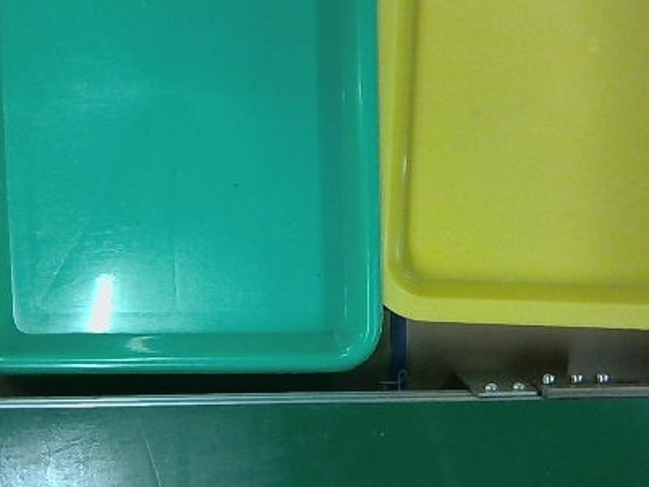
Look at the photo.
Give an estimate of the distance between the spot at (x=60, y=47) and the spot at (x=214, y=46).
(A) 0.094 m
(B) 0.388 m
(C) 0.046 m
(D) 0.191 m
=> A
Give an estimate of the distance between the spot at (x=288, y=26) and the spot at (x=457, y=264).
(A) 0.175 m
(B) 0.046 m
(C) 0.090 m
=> A
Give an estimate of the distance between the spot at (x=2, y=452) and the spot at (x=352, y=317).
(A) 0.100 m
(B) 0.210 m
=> B
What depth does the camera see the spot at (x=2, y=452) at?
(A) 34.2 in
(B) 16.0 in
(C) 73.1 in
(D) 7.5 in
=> B
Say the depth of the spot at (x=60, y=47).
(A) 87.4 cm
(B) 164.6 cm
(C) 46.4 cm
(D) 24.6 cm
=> C
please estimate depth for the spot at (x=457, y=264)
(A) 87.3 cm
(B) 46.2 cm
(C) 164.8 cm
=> B
